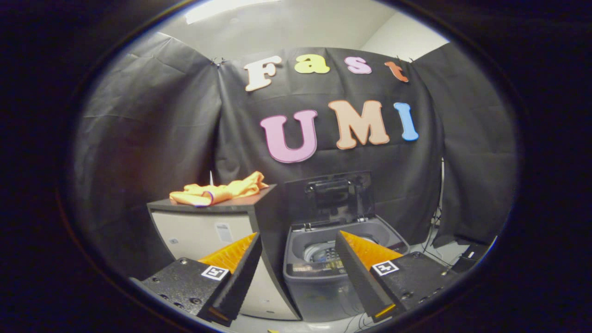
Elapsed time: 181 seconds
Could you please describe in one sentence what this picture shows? A fisheye view shows a two-fingered gripper in front of a small cabinet with orange cloth on top and an open-lidded grey machine, with colourful letters reading "Fast UMI" on a black curtain behind.
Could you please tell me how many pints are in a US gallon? There are 8 pints in a US gallon.
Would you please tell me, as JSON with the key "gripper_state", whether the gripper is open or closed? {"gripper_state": "open"}
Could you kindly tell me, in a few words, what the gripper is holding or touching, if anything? Nothing at all.
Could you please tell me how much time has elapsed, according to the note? The elapsed time is 181 seconds.
Depth check: which is nearer the camera, the point at pixel (231,206) or the orange clothes at pixel (219,190)? The point at pixel (231,206) sits closer.
So how far away from us is the washing machine at pixel (323,273) in this picture? A rough figure will do. Estimated at 31 cm.
